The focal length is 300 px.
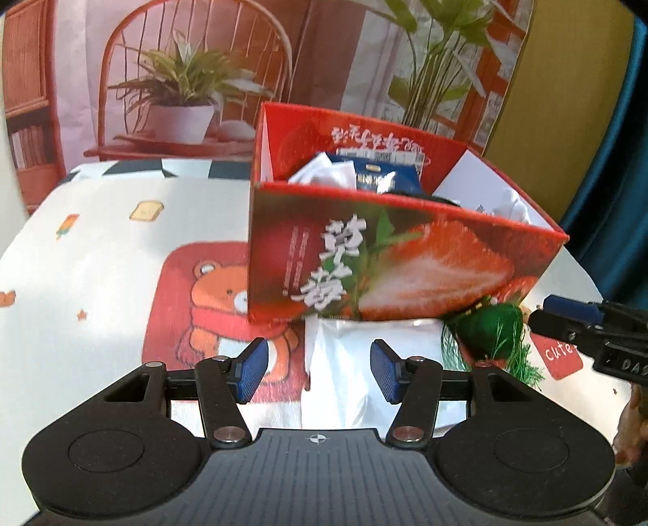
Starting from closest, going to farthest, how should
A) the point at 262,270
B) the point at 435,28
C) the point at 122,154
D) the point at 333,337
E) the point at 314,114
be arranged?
1. the point at 262,270
2. the point at 333,337
3. the point at 314,114
4. the point at 435,28
5. the point at 122,154

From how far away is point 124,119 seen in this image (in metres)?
0.51

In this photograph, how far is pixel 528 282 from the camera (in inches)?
10.69

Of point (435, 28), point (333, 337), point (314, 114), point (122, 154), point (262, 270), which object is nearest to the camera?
point (262, 270)

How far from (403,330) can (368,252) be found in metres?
0.09

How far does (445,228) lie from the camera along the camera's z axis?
0.20 m

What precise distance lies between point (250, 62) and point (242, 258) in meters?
0.44

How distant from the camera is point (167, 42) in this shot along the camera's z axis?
41.5cm

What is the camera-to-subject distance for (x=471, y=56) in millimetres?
491

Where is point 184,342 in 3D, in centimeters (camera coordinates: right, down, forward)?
(-11.2, 6.2, 22.2)

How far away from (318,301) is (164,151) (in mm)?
568

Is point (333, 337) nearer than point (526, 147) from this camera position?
Yes

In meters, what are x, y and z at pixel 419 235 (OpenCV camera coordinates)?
(0.070, -0.023, 0.205)

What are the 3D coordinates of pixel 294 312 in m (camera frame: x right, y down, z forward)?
(-0.022, 0.037, 0.245)

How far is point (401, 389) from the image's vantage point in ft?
0.30

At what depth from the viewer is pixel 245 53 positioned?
1.537 ft

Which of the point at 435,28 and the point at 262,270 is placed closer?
the point at 262,270

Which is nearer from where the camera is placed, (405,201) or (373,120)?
(405,201)

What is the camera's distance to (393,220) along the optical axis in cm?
19.3

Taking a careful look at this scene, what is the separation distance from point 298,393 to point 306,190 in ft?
0.48

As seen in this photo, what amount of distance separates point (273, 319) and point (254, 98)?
50.1cm

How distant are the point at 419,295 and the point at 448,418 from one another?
109 millimetres

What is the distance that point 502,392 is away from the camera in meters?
0.07
